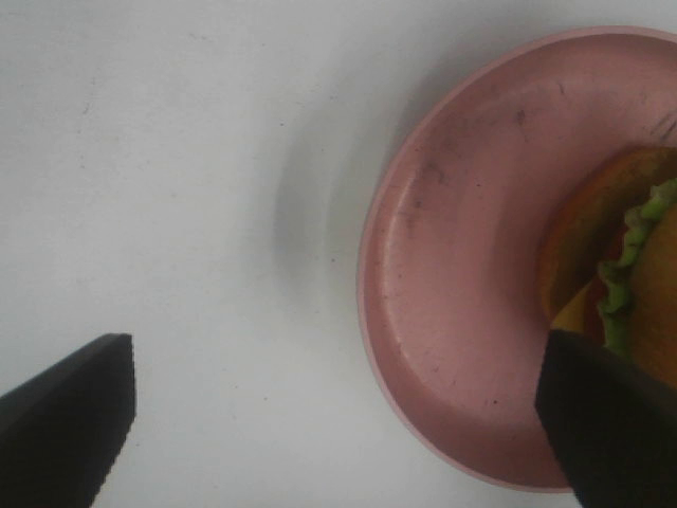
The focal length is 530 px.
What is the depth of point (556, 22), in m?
0.242
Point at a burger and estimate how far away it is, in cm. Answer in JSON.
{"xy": [635, 266], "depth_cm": 18.8}
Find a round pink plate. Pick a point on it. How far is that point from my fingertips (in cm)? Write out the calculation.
Where the fingertips would meet: at (339, 370), depth ≈ 12.0 cm
Round pink plate: at (455, 287), depth ≈ 25.2 cm
Forward = object depth - fingertip depth = 25.2 - 12.0 = 13.2 cm
Right of the fingertips ≈ 5.6 cm
Down from the fingertips ≈ -0.6 cm
Distance = √(forward² + right² + down²) = √(13.2² + 5.6² + (-0.6)²) = 14.4 cm
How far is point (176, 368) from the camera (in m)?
0.245
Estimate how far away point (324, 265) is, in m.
0.246
